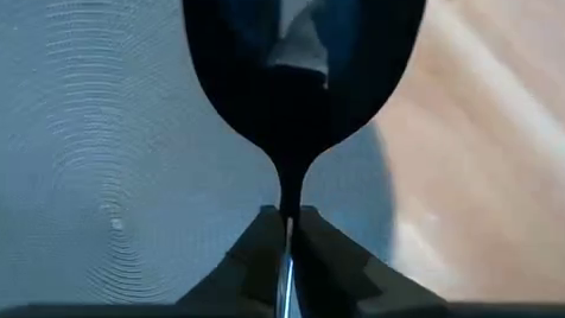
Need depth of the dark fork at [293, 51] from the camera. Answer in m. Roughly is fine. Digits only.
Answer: 0.09
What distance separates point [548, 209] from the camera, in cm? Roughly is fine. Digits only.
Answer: 21
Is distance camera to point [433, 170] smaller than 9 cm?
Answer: No
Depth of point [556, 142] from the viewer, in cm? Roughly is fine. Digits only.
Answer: 20
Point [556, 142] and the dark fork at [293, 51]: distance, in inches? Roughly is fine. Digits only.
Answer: 7
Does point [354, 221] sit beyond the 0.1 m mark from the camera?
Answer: Yes
